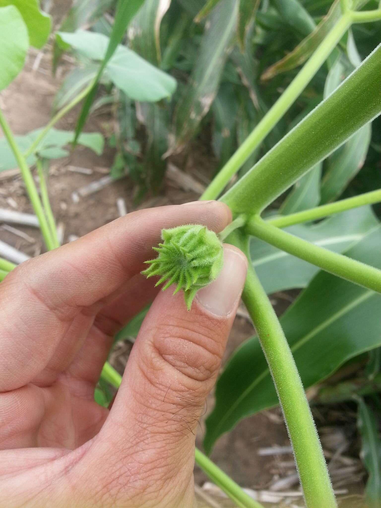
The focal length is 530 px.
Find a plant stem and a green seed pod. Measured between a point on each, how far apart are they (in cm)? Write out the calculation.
Plant stem: at (278, 108), depth ≈ 14.3 cm
Green seed pod: at (187, 259), depth ≈ 11.0 cm
Gap across the image ≈ 4.8 cm
Depth gap = 14.3 - 11.0 = 3.3 cm
Straight-line distance = sqrt(gap across the image^2 + depth gap^2) = sqrt(4.8^2 + 3.3^2) = 5.8 cm
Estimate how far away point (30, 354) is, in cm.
13.7
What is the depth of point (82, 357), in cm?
17.4
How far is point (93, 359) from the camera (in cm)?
17.6
